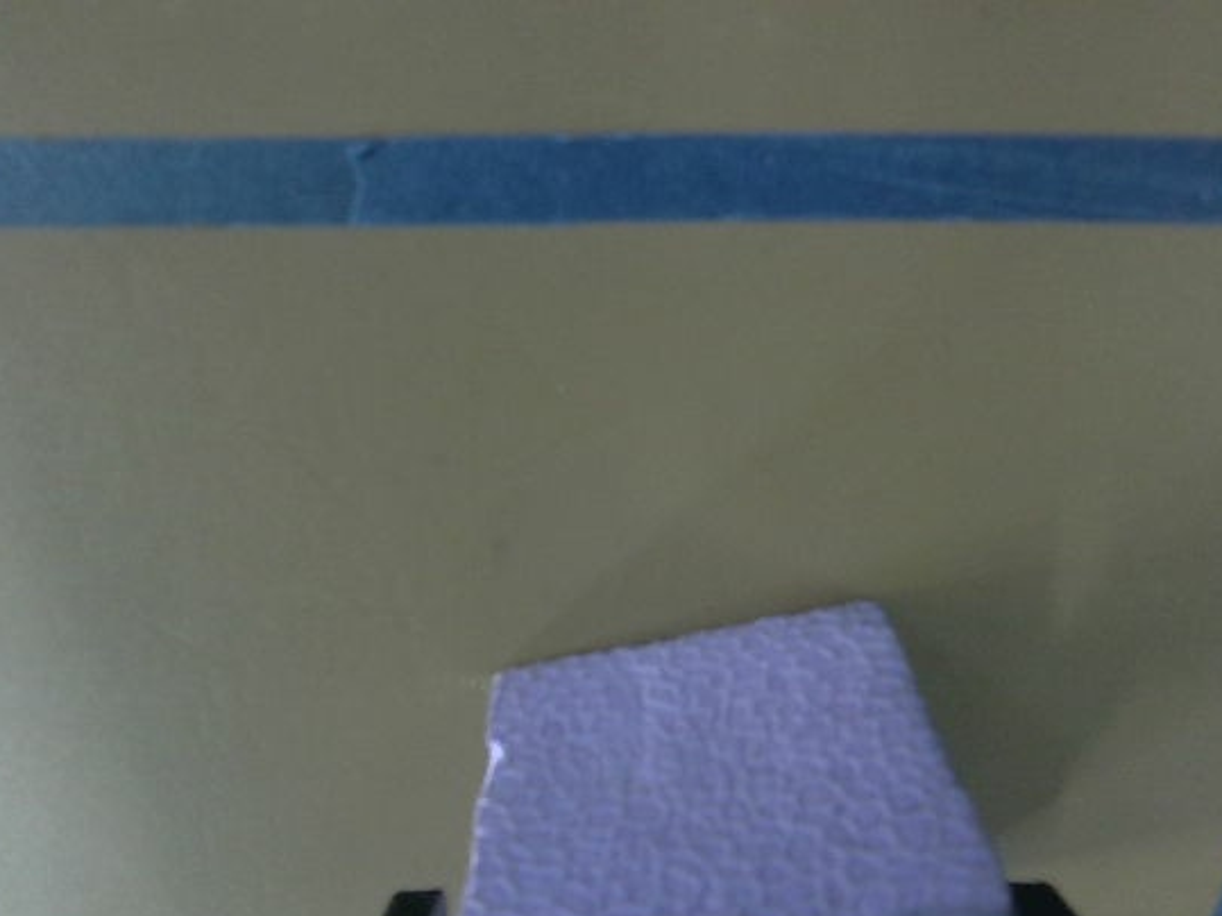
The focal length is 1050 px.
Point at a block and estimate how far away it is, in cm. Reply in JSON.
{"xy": [728, 840], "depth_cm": 12.7}
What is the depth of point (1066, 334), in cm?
13.6
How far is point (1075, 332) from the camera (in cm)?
13.5
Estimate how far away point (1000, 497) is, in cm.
14.6
